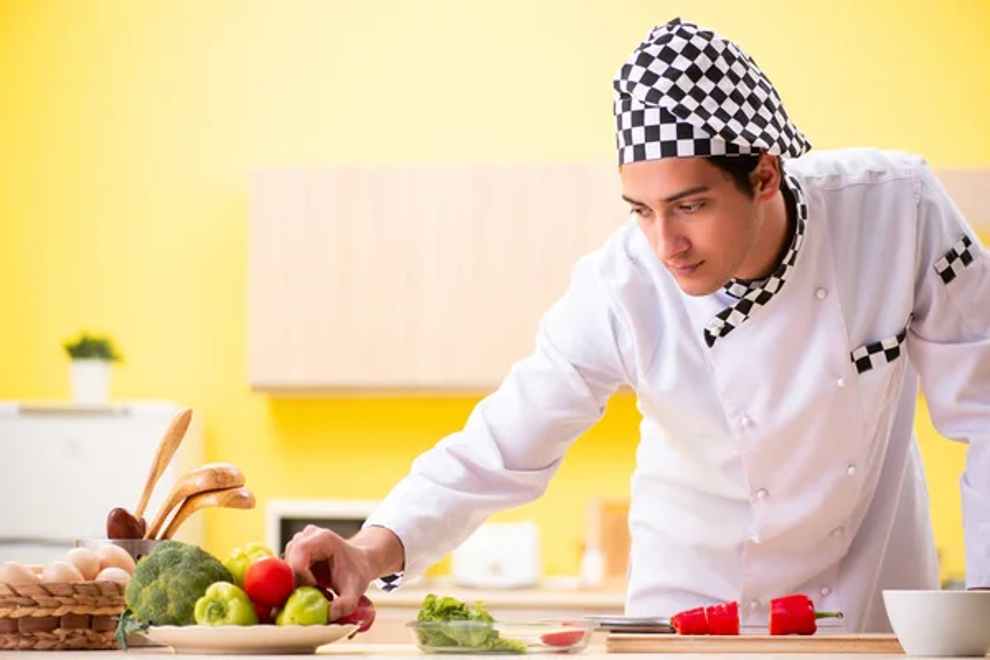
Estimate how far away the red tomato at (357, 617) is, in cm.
281.4
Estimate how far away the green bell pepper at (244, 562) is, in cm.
275.1
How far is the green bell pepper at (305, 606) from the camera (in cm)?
268.8
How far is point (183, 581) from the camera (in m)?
2.682
